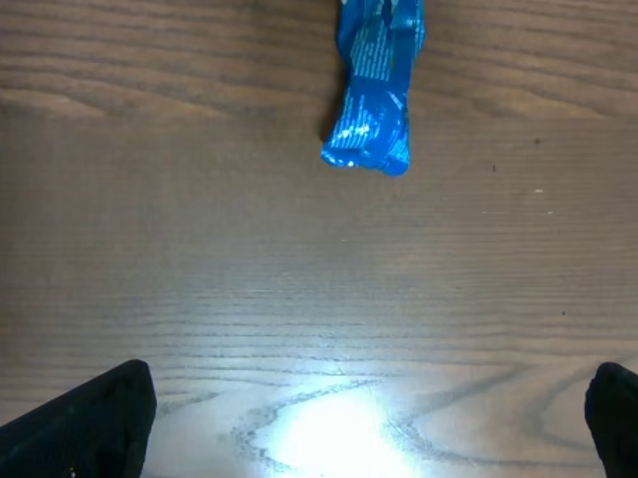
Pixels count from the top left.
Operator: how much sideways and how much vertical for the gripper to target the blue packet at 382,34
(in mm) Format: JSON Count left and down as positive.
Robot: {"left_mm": -8, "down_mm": -56}
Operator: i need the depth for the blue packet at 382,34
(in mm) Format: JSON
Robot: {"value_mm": 277}
